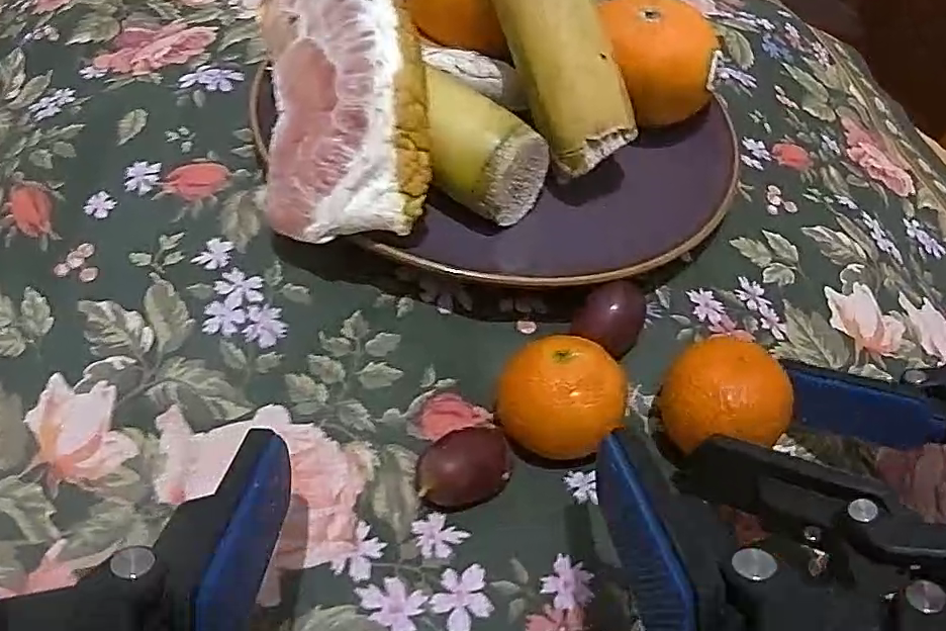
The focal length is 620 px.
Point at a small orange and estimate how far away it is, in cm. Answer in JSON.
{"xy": [559, 395], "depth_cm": 14.8}
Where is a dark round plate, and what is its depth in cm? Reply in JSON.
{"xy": [660, 194], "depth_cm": 22.5}
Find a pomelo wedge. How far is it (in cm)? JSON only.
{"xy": [346, 167], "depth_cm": 17.5}
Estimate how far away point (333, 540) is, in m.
0.14
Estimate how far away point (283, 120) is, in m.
0.19
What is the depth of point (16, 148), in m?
0.20
